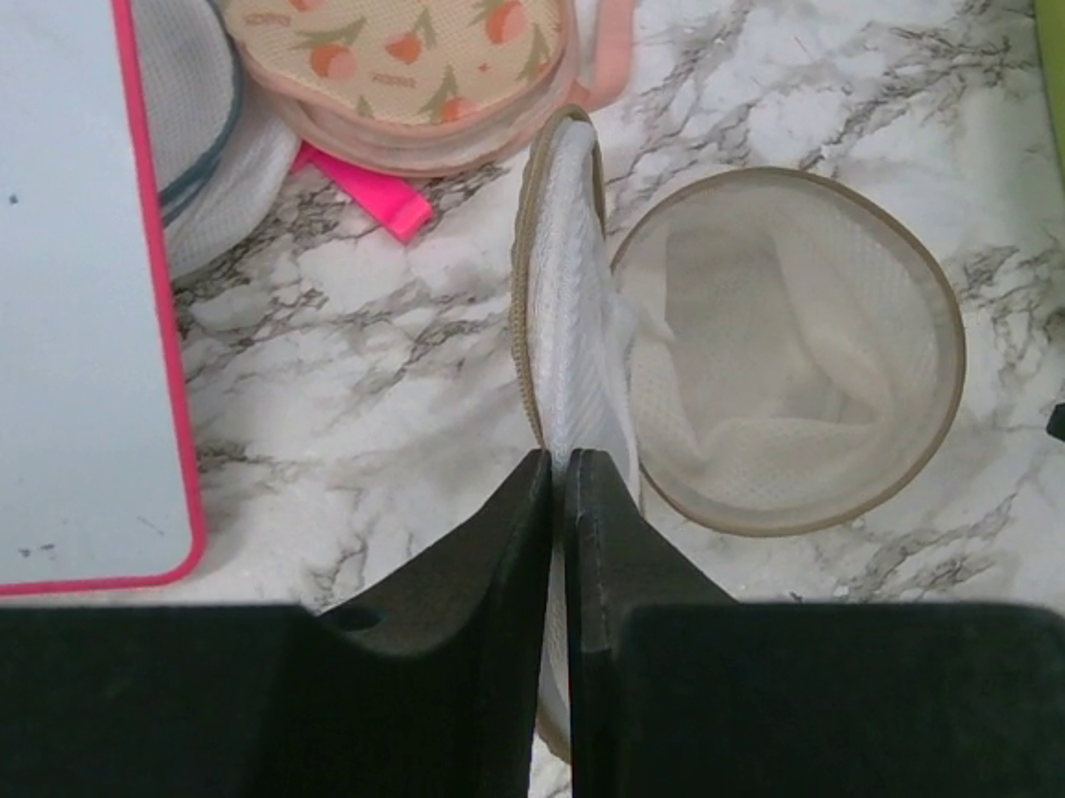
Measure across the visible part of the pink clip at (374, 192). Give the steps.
Real size ≈ 7.7 cm
Endpoints: (303, 146), (422, 224)
Apparent size = √((422 - 303)² + (224 - 146)²) = 142 px
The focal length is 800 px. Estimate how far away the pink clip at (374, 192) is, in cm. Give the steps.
Distance from the camera = focal length × real size / apparent size = 800 × 7.7 / 142 = 43.4 cm
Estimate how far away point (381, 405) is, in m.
0.42
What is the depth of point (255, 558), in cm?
40.3
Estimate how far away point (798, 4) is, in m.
0.49
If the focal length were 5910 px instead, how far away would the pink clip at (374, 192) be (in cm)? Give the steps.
Distance from the camera = focal length × real size / apparent size = 5910 × 7.7 / 142 = 320.5 cm
